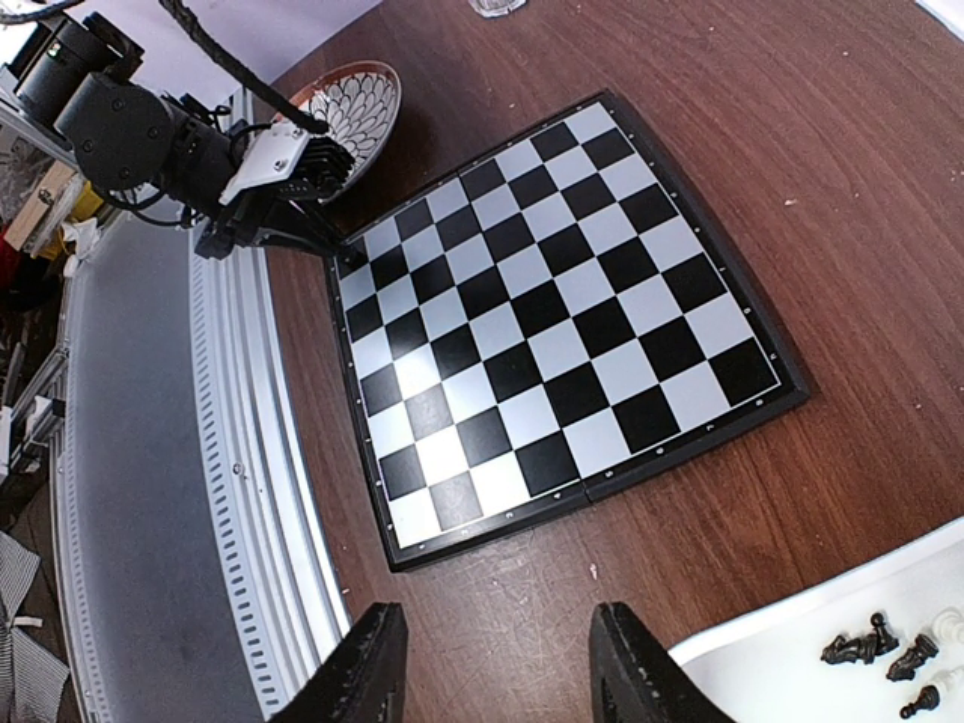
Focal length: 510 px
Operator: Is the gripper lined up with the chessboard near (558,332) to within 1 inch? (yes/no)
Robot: No
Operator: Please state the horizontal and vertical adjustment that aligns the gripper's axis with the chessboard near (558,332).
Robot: 40 millimeters right, 26 millimeters down
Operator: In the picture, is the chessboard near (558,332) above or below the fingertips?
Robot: Above
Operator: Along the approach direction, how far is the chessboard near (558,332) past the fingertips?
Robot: 236 millimeters
